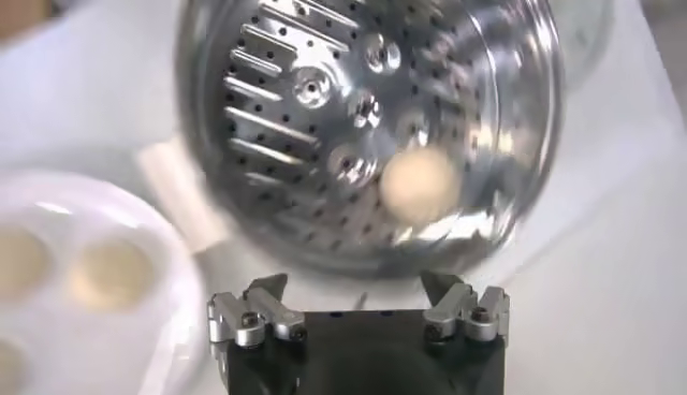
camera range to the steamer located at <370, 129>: 33 cm
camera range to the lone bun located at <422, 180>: 31 cm
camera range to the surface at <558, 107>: 29 cm
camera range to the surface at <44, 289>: 39 cm
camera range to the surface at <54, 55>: 39 cm
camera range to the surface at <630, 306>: 63 cm
